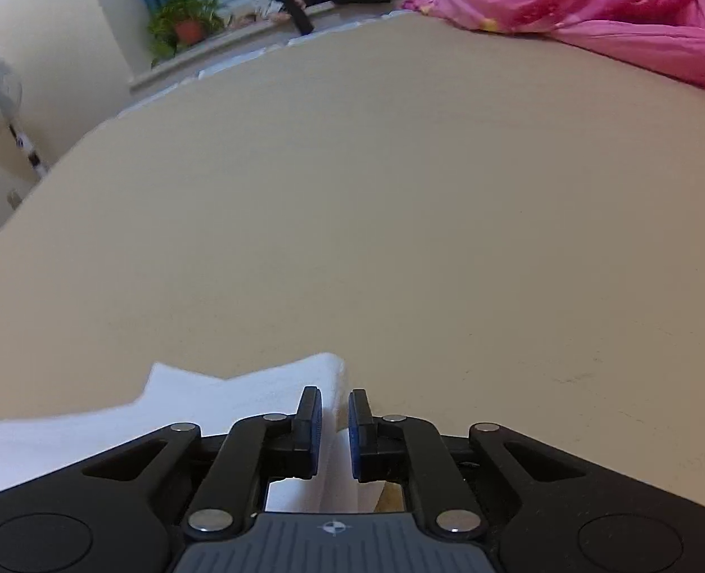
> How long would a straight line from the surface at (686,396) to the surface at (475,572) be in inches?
7.4 inches
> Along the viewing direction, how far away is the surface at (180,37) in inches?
69.3 inches
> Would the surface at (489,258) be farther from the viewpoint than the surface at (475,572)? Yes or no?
Yes
